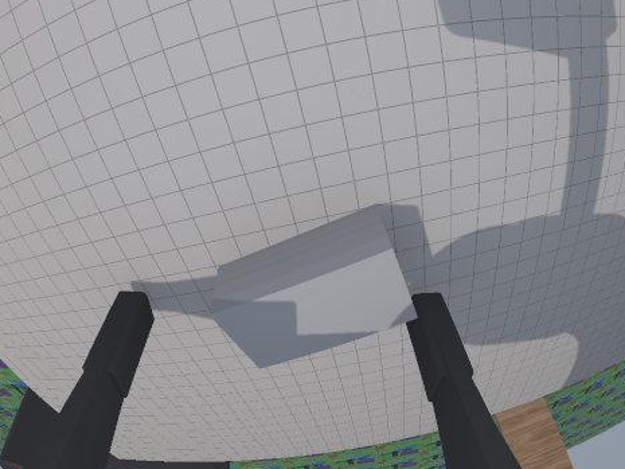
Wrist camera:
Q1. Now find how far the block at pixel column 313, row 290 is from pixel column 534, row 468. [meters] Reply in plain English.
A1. My estimate is 1.657 m.

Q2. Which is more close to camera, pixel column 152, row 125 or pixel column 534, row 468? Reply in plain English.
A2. The closer one is pixel column 152, row 125.

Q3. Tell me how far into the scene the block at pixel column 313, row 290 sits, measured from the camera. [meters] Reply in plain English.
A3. Depth: 0.099 m.

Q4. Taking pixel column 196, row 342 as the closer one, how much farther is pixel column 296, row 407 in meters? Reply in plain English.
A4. Pixel column 296, row 407 sits 0.035 m further back.

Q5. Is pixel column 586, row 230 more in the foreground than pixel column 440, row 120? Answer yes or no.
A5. No

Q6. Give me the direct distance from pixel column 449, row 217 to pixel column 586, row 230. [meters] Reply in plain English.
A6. 0.068 m or so.

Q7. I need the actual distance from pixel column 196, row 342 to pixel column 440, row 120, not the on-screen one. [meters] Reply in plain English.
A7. It's about 0.119 m.

